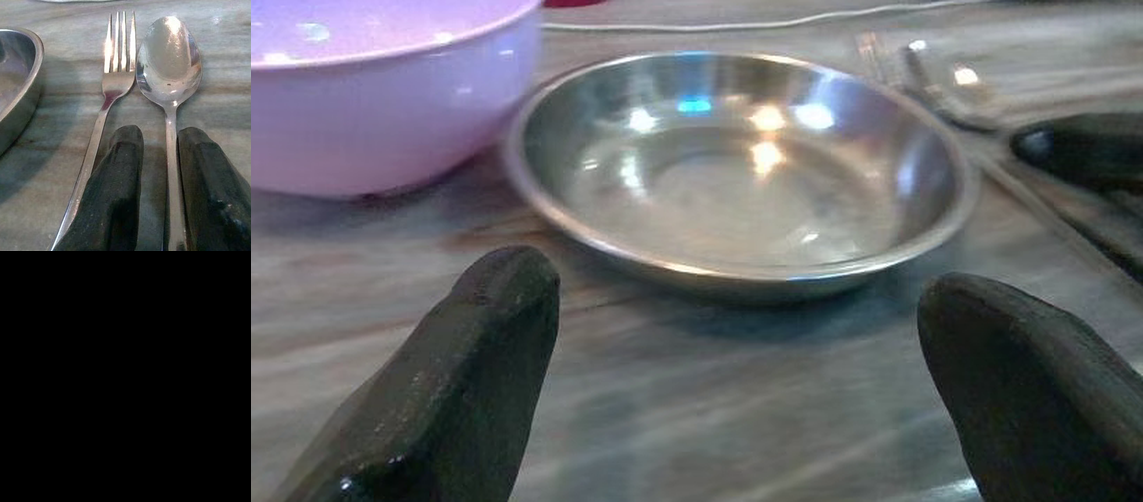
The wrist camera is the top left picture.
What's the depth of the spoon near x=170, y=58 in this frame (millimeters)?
133 mm.
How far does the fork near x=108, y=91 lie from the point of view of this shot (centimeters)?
13.0 cm.
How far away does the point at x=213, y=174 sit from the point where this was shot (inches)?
2.5 in.
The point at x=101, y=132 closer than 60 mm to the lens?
No.
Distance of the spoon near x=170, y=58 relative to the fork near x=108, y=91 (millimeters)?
45 mm.
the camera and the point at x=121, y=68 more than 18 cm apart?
No.
